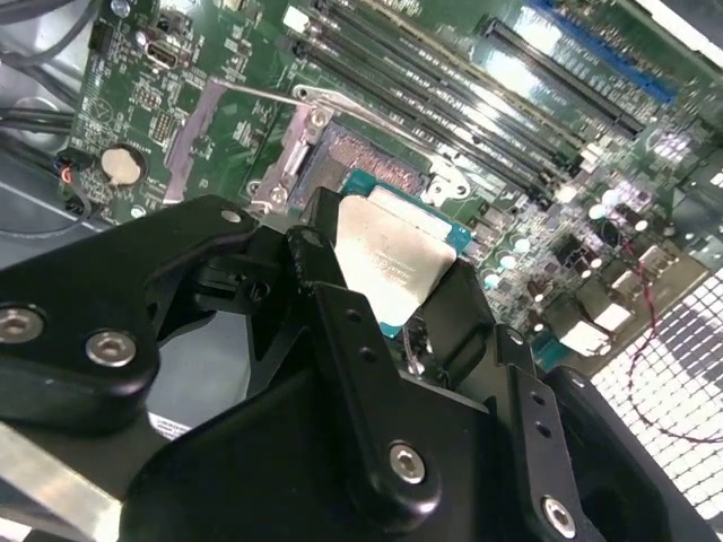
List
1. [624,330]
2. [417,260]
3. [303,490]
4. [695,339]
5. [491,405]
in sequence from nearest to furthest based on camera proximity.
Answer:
[303,490]
[491,405]
[417,260]
[624,330]
[695,339]

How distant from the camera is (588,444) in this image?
0.10 metres

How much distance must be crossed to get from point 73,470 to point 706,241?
0.876ft

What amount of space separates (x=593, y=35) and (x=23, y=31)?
0.27m

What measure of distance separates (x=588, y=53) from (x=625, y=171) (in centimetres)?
6.4

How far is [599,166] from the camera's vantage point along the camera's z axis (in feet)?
0.75

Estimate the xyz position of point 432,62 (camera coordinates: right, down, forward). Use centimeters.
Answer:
(3.3, -9.5, 20.5)

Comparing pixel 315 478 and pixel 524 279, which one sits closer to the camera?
pixel 315 478

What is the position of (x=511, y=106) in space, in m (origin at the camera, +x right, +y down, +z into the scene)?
(0.073, -0.078, 0.214)

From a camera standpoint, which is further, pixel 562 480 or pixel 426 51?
pixel 426 51

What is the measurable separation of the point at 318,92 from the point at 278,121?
2.5 centimetres

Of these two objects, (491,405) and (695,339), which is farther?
(695,339)

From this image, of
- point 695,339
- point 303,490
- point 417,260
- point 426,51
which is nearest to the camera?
point 303,490

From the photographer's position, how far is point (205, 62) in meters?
0.21

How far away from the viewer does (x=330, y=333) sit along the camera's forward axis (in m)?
0.08

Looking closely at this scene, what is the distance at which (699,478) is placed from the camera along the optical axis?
371 mm

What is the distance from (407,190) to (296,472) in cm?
18.9

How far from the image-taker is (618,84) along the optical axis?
20.7 cm

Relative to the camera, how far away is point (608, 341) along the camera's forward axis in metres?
0.25

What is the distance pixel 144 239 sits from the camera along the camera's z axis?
0.08m

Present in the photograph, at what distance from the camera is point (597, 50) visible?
0.653 ft

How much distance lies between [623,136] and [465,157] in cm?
7.4

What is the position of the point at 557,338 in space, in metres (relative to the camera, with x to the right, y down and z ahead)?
(0.123, 0.043, 0.276)
